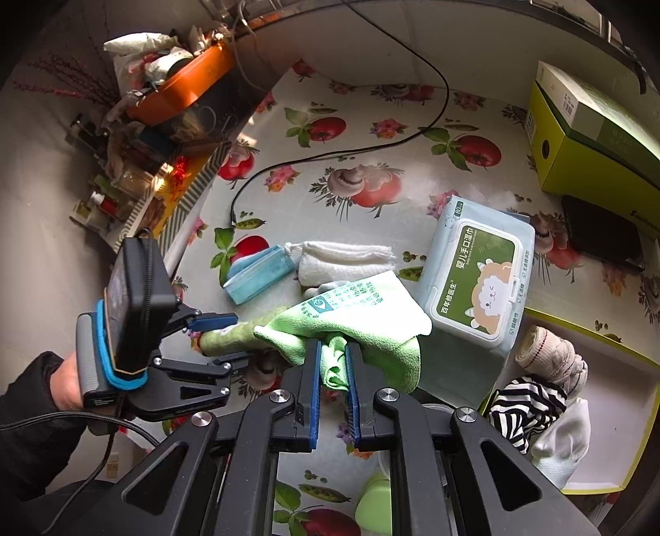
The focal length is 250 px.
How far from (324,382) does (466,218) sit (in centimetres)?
17.6

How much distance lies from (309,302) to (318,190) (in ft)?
0.768

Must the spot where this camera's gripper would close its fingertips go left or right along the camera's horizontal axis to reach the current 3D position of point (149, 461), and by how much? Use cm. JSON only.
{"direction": "left", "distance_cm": 5.0}

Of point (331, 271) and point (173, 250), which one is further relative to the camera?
point (173, 250)

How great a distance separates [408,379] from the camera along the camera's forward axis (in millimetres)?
118

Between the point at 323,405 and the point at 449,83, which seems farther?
the point at 449,83

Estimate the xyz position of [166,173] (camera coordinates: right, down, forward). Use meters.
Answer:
(-0.431, -0.283, 0.529)

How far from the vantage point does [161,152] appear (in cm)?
49.5

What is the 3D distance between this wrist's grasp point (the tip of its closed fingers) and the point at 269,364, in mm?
164

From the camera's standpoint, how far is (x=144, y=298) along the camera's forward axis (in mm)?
111

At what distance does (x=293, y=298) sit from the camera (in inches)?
11.26

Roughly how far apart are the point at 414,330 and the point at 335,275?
0.466ft

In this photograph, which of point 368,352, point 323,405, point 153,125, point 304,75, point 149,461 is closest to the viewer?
point 149,461

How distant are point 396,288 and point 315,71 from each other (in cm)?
50.0

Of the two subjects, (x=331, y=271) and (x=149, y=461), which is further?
(x=331, y=271)

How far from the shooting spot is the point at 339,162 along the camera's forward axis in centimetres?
33.9

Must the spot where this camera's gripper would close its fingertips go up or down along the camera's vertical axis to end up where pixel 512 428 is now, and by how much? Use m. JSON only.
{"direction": "down", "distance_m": 0.075}

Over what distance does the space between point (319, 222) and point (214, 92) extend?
43.1 cm

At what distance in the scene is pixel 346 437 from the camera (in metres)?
0.214

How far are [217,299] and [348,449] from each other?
0.249 meters

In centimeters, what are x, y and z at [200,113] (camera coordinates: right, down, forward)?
(-28.4, -36.6, 41.6)

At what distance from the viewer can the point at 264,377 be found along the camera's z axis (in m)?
0.264

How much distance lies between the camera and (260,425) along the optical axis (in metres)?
0.065

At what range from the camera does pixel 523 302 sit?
15.3 cm

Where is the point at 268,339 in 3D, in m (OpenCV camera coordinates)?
(-0.032, 0.032, 0.130)

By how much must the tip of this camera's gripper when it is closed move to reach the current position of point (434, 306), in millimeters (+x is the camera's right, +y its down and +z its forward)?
(74, -18, 41)

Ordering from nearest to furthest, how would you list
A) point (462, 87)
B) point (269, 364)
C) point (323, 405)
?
point (323, 405) → point (269, 364) → point (462, 87)
